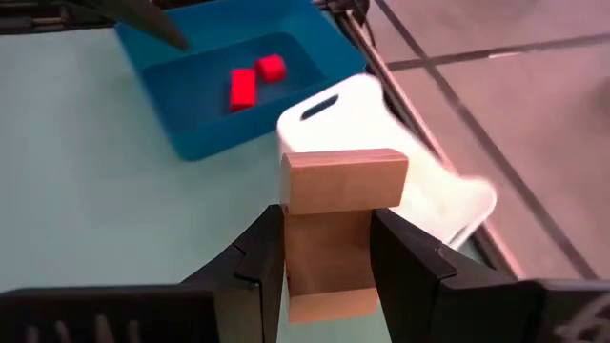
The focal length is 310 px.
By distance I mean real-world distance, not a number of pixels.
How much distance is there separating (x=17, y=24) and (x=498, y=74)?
218.3 centimetres

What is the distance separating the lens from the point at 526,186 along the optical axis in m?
1.507

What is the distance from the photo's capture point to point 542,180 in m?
1.541

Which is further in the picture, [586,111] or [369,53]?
[586,111]

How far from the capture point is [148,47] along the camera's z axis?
1.304 ft

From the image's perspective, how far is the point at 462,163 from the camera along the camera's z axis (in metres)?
1.508

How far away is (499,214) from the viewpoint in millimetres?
1407

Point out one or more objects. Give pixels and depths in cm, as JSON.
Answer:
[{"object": "pale tan block", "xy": [333, 206], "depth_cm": 9.4}]

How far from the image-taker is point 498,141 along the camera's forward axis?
63.68 inches

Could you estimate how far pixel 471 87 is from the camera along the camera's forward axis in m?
1.785

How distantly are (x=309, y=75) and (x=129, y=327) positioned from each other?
1.448ft

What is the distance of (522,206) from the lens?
4.756 ft

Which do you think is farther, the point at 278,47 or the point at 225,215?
the point at 278,47

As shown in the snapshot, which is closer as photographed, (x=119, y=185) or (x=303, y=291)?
(x=303, y=291)

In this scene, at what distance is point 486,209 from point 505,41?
227.8 centimetres

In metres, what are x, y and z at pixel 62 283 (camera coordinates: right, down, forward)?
(-0.213, 0.101, 0.275)

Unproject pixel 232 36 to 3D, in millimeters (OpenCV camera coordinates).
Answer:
(-103, -195, 454)

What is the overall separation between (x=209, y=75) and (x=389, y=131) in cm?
24.9
